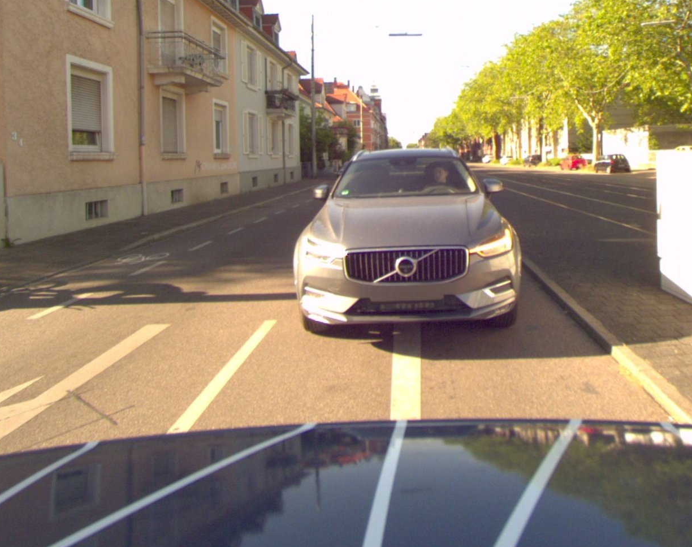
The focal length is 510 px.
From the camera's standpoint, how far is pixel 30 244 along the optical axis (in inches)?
420

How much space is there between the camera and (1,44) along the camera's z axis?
9.37 metres

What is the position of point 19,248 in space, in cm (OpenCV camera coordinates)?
(-592, -57, 1027)

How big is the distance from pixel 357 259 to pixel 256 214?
12.8 metres

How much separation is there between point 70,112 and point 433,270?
36.0 ft

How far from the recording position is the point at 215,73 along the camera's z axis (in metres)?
16.5

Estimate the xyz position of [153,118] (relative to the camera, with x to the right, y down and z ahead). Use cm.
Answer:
(-550, -449, 1493)

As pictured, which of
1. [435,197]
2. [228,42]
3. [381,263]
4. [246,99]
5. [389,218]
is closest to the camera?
[381,263]

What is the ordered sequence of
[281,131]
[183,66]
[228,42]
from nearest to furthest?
1. [183,66]
2. [228,42]
3. [281,131]

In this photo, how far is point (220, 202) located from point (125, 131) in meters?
6.51

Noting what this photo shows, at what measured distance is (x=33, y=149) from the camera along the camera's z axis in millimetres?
10477

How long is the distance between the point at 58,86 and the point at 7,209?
2.89 m

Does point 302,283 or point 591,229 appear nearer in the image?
point 302,283

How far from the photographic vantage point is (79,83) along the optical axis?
1189 centimetres

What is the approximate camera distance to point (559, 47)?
3673cm

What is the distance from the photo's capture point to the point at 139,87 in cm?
1381

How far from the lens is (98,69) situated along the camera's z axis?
12140 mm

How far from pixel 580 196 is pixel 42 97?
1549cm

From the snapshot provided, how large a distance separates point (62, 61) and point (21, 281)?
5327 millimetres

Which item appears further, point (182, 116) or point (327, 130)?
point (327, 130)

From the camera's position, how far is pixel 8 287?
317 inches

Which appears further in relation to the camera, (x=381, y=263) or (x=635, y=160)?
(x=635, y=160)

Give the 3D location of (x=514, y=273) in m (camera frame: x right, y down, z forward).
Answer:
(1.37, 0.00, 4.14)
